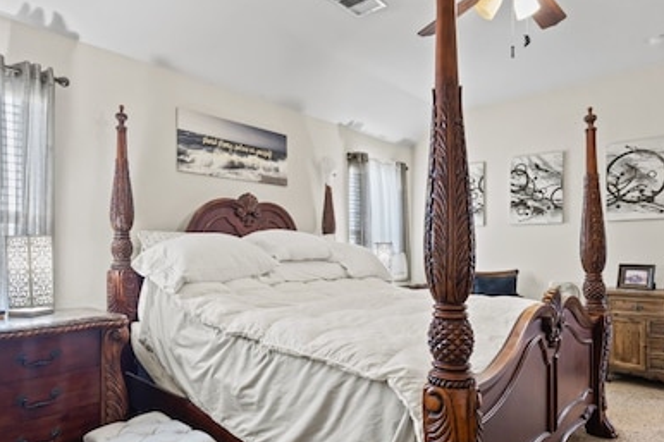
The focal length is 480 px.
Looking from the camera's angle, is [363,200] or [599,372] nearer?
[599,372]

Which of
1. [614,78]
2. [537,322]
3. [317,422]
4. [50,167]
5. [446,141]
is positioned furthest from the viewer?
[614,78]

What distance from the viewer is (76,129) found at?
2763 mm

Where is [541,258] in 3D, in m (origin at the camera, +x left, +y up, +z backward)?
(-2.04, -0.39, -4.73)

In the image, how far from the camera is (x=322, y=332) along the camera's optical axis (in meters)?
1.80

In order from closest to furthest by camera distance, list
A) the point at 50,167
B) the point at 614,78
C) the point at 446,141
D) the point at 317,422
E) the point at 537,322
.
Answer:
the point at 446,141 < the point at 317,422 < the point at 537,322 < the point at 50,167 < the point at 614,78

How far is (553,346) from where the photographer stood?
6.87 feet

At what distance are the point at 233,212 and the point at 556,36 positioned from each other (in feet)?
8.81

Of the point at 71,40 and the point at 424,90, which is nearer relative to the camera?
the point at 71,40

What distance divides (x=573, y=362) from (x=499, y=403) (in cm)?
111

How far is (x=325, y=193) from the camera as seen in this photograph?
4.39 meters

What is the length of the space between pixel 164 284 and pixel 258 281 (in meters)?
0.60

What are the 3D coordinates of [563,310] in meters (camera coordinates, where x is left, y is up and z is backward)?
(-1.10, -0.44, -2.30)

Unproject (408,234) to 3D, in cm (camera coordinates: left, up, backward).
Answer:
(-87, -18, -551)

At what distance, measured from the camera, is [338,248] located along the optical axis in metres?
3.71

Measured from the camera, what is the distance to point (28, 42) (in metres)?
2.58

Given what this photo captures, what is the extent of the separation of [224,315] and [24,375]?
0.88 m

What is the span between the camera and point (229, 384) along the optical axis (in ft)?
6.47

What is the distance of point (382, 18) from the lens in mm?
3240

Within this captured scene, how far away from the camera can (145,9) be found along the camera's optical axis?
2776mm

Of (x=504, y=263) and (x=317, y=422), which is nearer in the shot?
(x=317, y=422)

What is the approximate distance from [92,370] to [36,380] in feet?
0.78

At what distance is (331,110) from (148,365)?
9.18 feet
